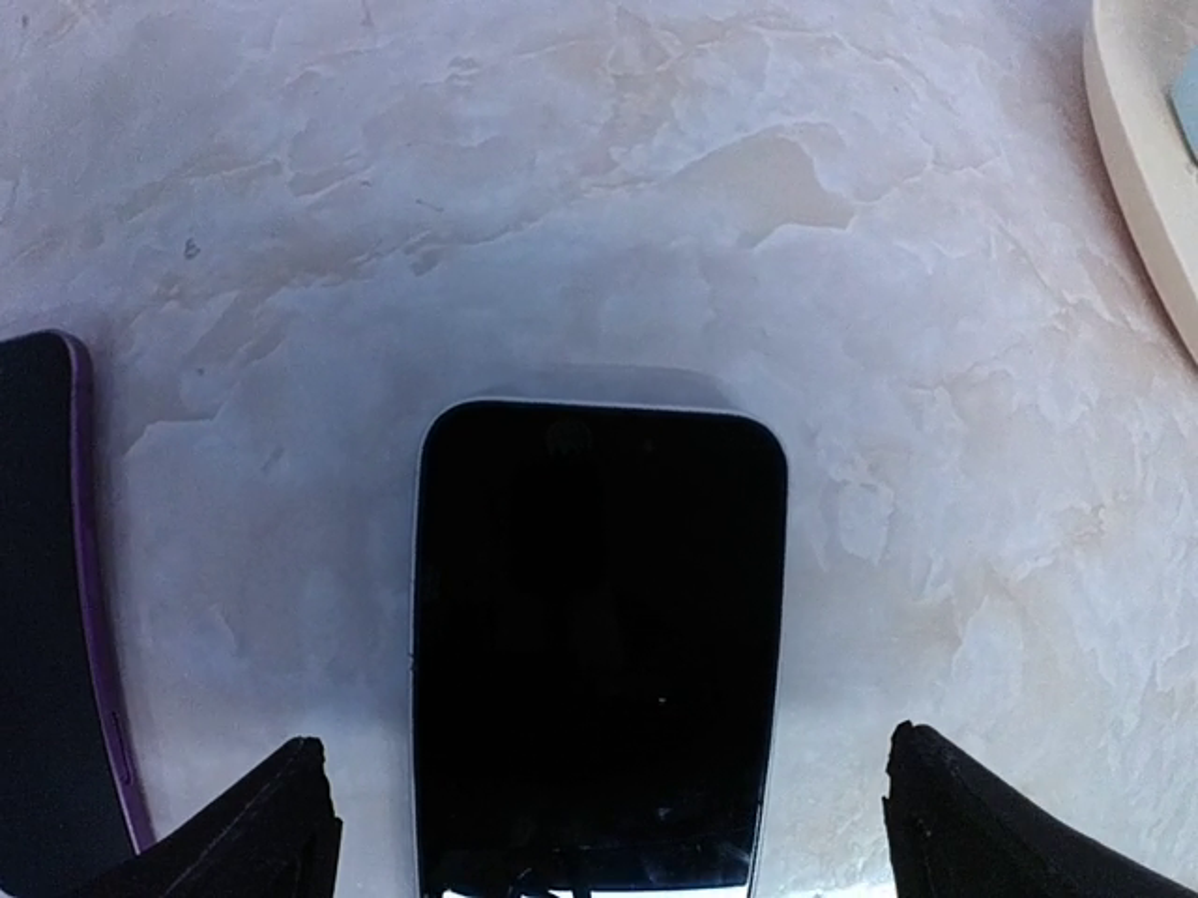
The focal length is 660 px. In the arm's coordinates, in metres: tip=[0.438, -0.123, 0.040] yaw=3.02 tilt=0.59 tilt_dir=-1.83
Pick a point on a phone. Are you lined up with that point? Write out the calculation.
Phone: at (596, 608)
Spot straight below the gripper: (597, 735)
Gap right in the picture: about 0.001 m
Gap up in the picture: about 0.025 m
Picture right, in the arm's axes = (cos(yaw), sin(yaw)) = (cos(3.02), sin(3.02)) = (-0.993, 0.121)
Picture up, in the arm's axes = (-sin(yaw), cos(yaw)) = (-0.121, -0.993)
Move = gap right * picture right + gap up * picture up = 0.001 * (-0.993, 0.121) + 0.025 * (-0.121, -0.993) = (-0.004, -0.025) m
Goal = tip + move = (0.438, -0.123) + (-0.004, -0.025) = (0.434, -0.148) m
Distance to move = sqrt((-0.004)^2 + (-0.025)^2) = 0.025 m
Lined up (within 0.02 m)? 0.025 >= 0.02, so no
